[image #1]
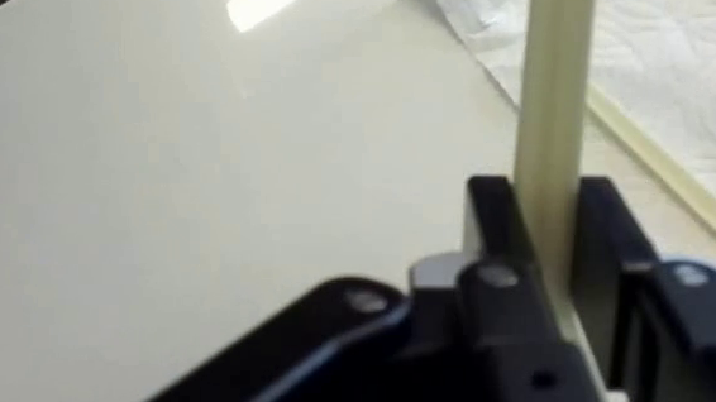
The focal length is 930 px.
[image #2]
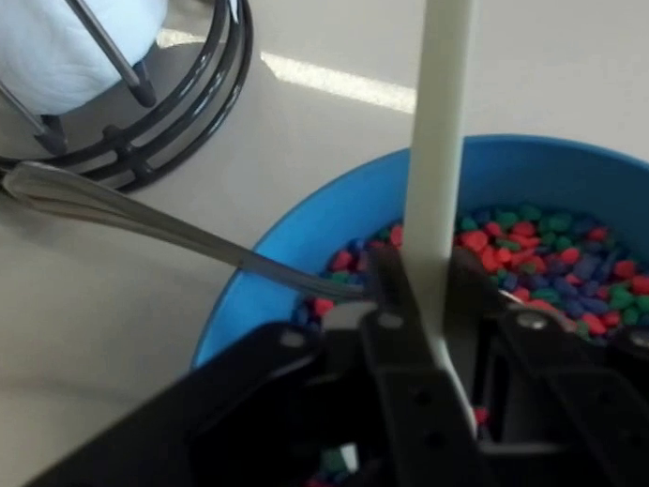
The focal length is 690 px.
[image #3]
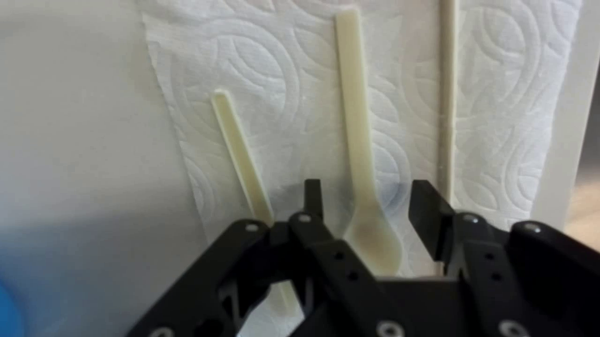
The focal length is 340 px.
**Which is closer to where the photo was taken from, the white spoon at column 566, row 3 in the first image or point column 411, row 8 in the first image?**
The white spoon at column 566, row 3 in the first image, I think.

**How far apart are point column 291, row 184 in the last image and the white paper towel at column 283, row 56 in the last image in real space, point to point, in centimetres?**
Close to 7cm.

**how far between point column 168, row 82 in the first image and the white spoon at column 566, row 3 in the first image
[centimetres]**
Roughly 26cm in a straight line.

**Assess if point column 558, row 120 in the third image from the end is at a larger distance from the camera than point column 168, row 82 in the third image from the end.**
No

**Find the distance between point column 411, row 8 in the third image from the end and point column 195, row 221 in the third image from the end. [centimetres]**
The distance is about 13cm.

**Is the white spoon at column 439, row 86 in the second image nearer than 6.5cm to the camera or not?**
No

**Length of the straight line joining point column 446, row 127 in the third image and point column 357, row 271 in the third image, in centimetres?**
They're about 10cm apart.

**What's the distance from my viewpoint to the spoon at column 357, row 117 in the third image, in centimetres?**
About 16cm.

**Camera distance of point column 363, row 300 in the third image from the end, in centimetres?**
Approximately 12cm.

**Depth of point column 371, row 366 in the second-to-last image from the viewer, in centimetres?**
Roughly 11cm from the viewpoint.

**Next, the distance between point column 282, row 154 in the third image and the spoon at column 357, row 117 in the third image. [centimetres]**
Approximately 4cm.

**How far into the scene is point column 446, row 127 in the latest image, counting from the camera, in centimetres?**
Estimated at 17cm.

